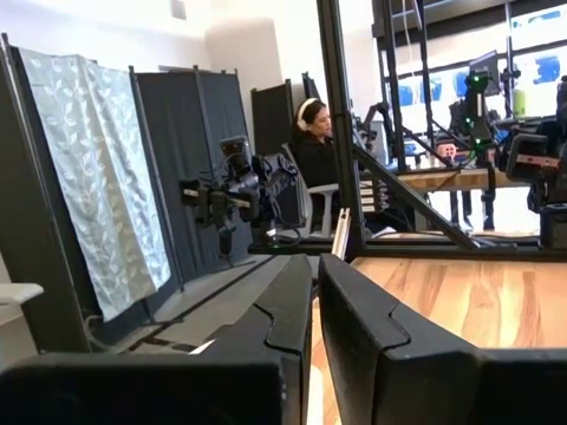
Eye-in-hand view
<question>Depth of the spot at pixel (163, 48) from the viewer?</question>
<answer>413.1 cm</answer>
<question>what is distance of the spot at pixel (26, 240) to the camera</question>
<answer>214.1 cm</answer>
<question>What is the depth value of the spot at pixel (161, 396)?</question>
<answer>3.5 cm</answer>
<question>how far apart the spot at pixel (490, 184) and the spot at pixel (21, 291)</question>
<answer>190.5 cm</answer>
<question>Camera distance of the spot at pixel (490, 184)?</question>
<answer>162.4 cm</answer>
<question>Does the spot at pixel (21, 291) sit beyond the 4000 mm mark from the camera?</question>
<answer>no</answer>
